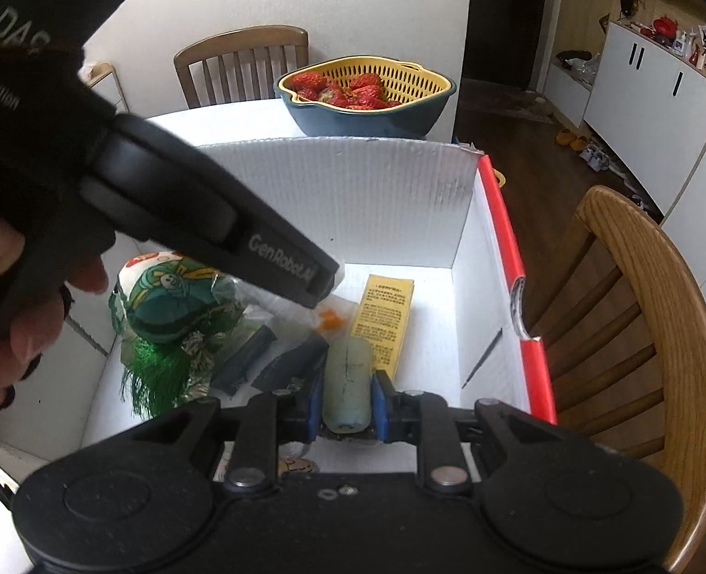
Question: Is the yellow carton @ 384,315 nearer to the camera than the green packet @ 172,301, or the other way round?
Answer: the green packet

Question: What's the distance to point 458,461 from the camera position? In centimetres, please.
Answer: about 6.1 centimetres

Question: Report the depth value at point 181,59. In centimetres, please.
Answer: about 84.0 centimetres

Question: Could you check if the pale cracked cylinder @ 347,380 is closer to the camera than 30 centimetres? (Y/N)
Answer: Y

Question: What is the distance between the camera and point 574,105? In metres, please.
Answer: about 1.868 metres

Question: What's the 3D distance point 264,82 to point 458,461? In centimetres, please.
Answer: about 124.9 centimetres

